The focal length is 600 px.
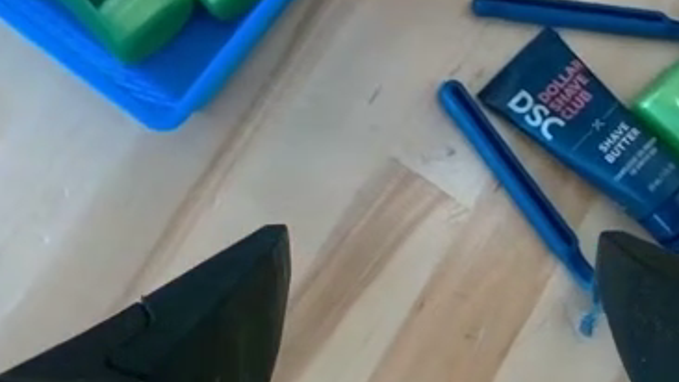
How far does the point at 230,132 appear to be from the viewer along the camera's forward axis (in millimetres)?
250

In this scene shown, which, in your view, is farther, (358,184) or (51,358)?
(358,184)

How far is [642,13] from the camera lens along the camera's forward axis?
24.6 centimetres

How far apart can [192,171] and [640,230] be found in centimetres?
19.0

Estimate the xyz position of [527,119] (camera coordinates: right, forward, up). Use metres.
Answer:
(0.078, 0.240, 0.029)

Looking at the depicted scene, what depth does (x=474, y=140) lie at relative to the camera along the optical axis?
0.24 meters

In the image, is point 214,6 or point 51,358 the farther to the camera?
point 214,6

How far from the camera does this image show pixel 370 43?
252 millimetres

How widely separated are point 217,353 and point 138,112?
133mm

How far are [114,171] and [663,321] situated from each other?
216mm

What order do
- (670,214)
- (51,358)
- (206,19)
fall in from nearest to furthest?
(51,358) < (670,214) < (206,19)

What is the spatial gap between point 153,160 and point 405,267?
0.11 metres

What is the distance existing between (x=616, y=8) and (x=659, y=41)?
26mm

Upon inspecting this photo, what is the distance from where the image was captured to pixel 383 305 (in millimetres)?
247

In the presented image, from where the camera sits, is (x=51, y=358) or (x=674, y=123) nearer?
(x=51, y=358)

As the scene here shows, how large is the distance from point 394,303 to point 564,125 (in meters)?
0.10

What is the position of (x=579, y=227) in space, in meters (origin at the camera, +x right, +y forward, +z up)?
(0.102, 0.249, -0.015)

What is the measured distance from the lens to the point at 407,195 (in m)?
0.25

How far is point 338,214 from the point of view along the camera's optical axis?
0.815ft

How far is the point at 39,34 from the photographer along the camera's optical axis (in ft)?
0.64

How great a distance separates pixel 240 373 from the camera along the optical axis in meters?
0.09

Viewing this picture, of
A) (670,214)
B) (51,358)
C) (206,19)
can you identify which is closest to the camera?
(51,358)

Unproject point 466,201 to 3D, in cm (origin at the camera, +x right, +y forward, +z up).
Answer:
(5.4, 24.9, -0.4)
